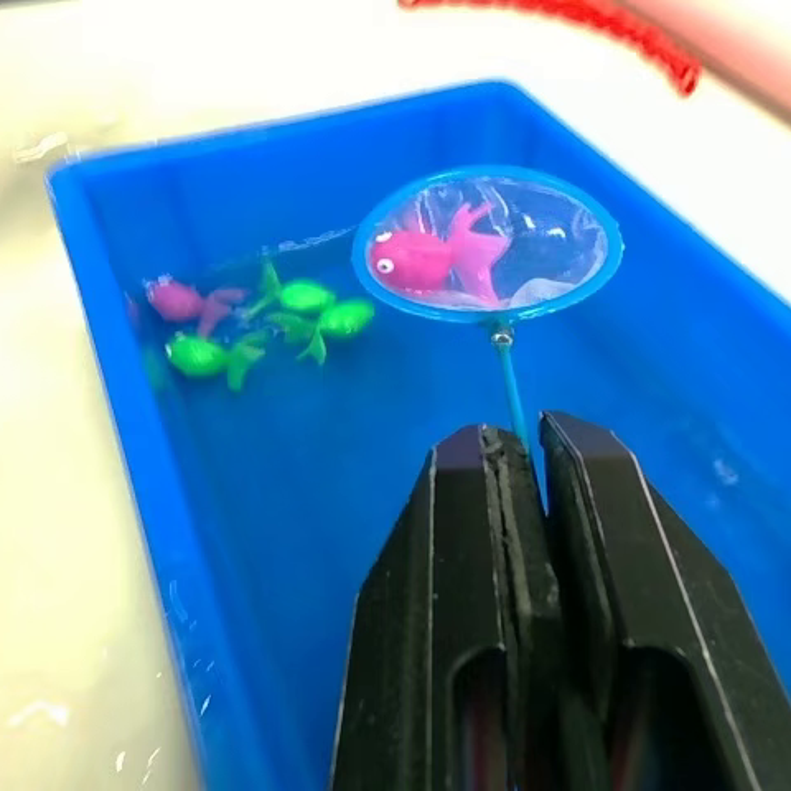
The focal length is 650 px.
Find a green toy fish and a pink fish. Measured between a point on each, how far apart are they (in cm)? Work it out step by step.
Green toy fish: at (193, 355), depth ~ 24.6 cm
Pink fish: at (175, 300), depth ~ 25.6 cm
Difference in the image plane ~ 2.5 cm
Depth difference = 25.6 - 24.6 = 1.0 cm
Straight-line distance = sqrt(difference in the image plane**2 + depth difference**2) = sqrt(2.5**2 + 1.0**2) = 2.7 cm
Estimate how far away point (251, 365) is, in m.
0.26
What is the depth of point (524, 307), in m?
0.18
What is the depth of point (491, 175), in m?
0.21
